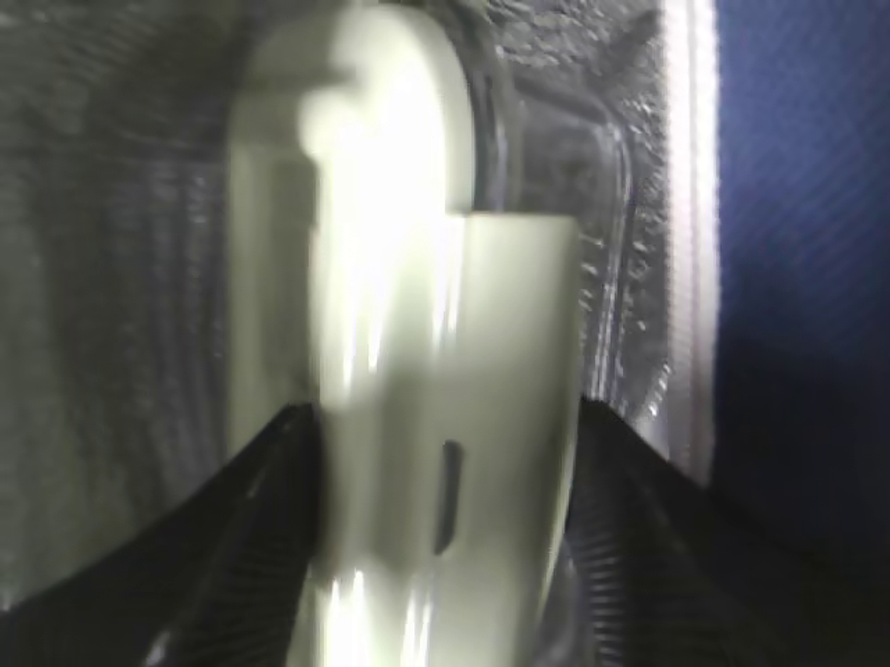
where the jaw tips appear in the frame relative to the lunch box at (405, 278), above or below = below
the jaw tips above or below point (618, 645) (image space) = above
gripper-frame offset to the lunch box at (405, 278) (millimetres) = left by 5, up by 37 and back by 10
